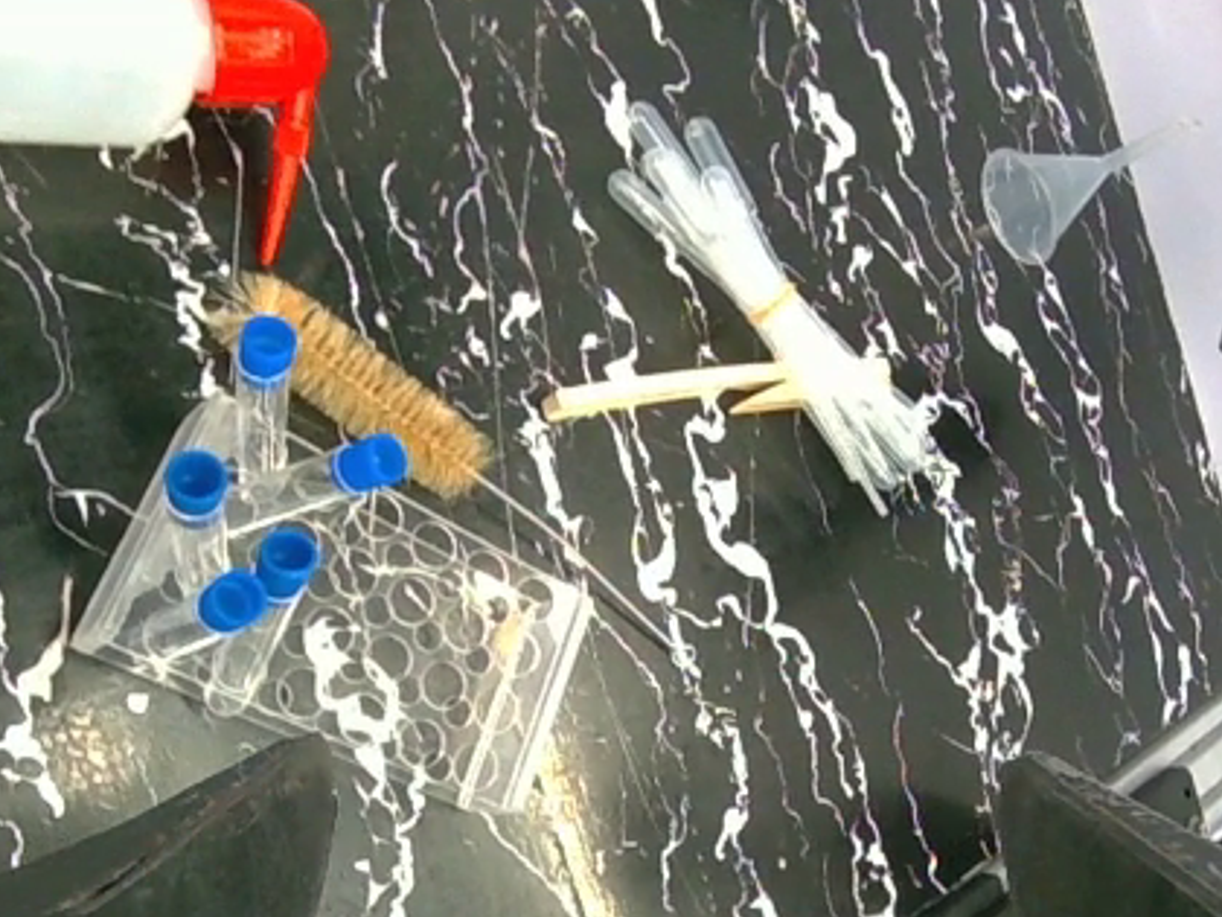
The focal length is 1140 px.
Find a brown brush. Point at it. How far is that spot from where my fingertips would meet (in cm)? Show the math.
Where the fingertips would meet: at (670, 767), depth ≈ 14.9 cm
Brown brush: at (347, 376), depth ≈ 34.9 cm
Forward = object depth - fingertip depth = 34.9 - 14.9 = 20.0 cm
Right of the fingertips ≈ -10.2 cm
Down from the fingertips ≈ -9.4 cm
Straight-line distance = √(forward² + right² + down²) = √(20.0² + (-10.2)² + (-9.4)²) = 24.3 cm
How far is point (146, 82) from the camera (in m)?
0.30
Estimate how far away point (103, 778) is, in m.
0.31
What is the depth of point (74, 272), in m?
0.32
